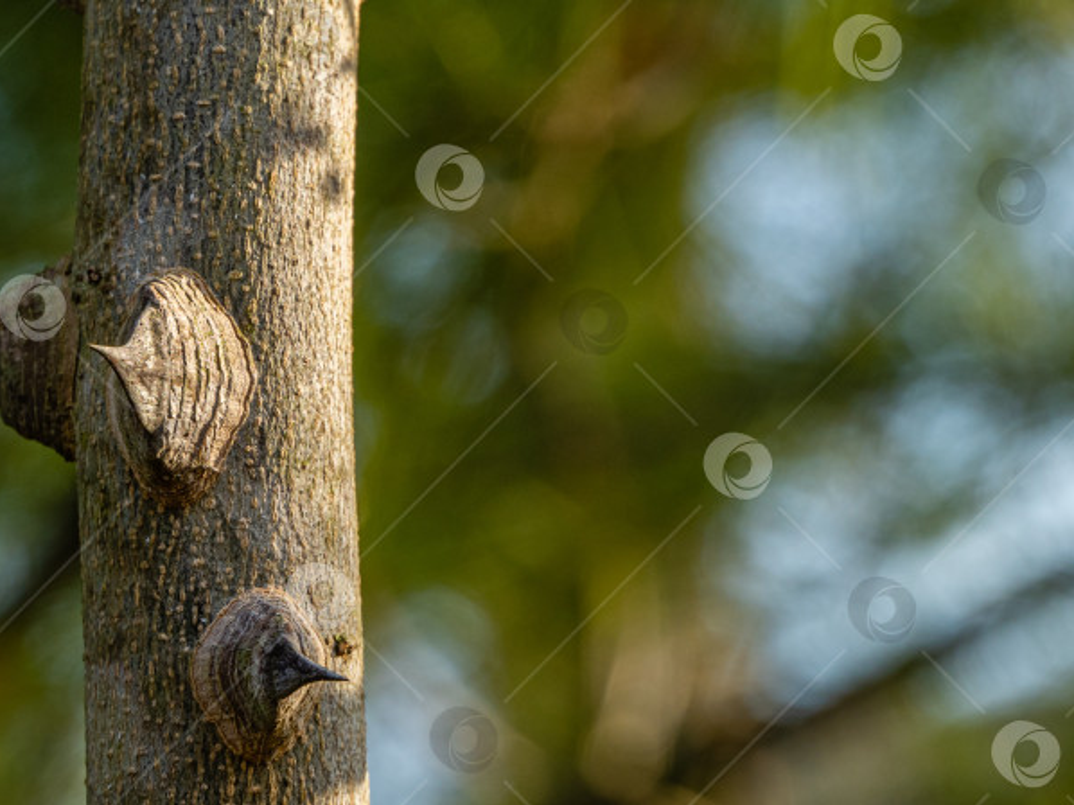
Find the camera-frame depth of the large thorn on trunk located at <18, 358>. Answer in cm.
About 28.2cm
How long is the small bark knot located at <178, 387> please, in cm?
About 2.9cm
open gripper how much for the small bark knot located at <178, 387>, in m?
About 0.018m
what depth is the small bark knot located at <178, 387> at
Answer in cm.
About 25.4cm
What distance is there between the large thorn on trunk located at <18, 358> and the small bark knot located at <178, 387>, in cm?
About 3.8cm
